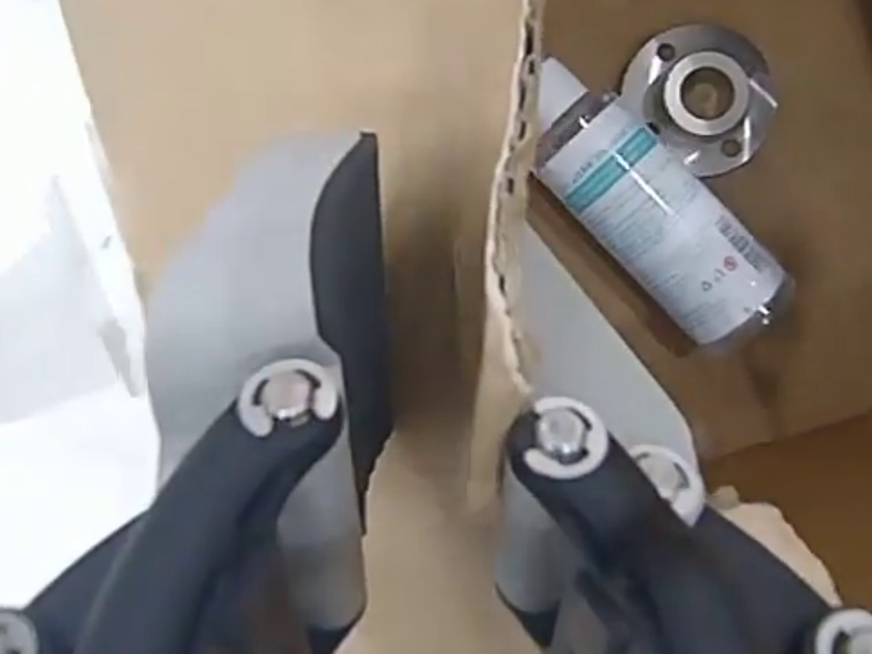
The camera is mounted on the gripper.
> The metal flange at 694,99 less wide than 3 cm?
No
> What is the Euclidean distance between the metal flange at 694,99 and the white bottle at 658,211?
4.4 cm
